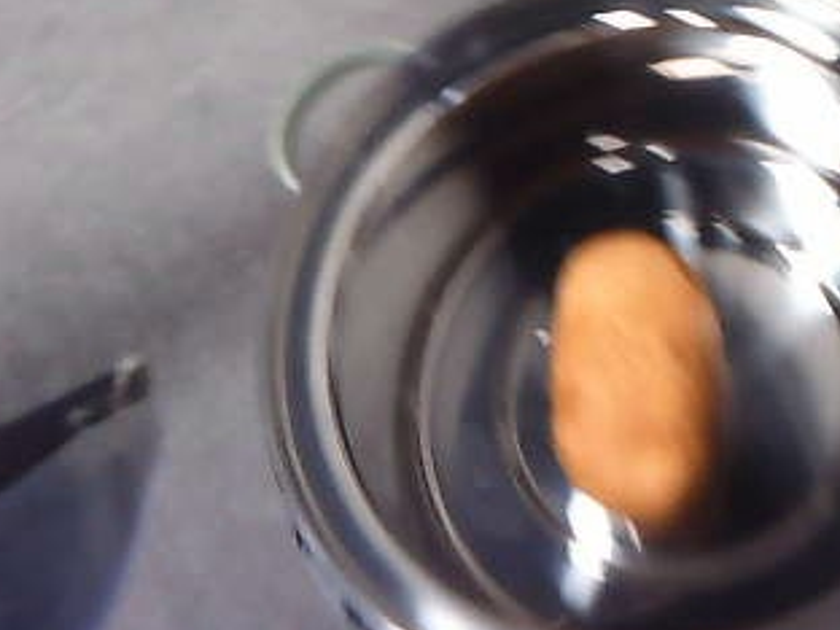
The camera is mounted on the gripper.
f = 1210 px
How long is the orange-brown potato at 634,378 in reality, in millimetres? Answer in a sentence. At full length, the orange-brown potato at 634,378 measures close to 93 millimetres.
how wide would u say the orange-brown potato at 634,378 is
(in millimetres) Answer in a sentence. The real width of the orange-brown potato at 634,378 is roughly 53 millimetres.
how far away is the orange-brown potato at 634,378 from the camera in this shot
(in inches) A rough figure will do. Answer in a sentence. The orange-brown potato at 634,378 appears at a camera distance of 15 inches.
